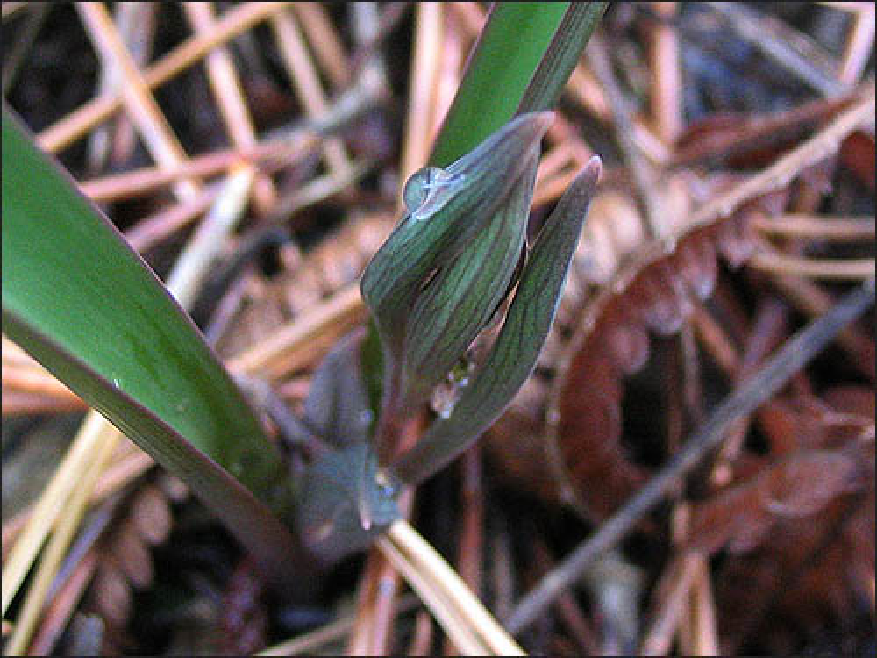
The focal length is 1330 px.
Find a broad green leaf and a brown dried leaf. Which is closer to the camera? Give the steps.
Broad green leaf: pixel (509, 341), depth ≈ 9.2 cm
Brown dried leaf: pixel (774, 499), depth ≈ 11.6 cm
Compare the depths: 9.2 < 11.6
Closer to the camera: broad green leaf
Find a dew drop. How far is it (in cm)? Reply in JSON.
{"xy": [425, 190], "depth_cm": 8.5}
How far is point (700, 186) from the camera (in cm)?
13.6
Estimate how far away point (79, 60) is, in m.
0.15
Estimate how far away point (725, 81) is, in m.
0.15
